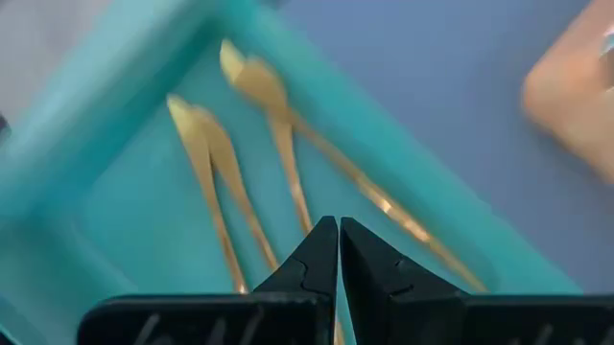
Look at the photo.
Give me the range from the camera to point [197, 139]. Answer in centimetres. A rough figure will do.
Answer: 20 cm
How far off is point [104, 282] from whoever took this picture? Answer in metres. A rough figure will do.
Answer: 0.21 m
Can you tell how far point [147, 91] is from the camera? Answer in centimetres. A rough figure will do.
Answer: 19 cm
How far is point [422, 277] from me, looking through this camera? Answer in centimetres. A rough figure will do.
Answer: 6 cm
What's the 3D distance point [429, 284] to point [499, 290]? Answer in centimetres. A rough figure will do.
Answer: 17 cm
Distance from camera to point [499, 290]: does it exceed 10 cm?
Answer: yes
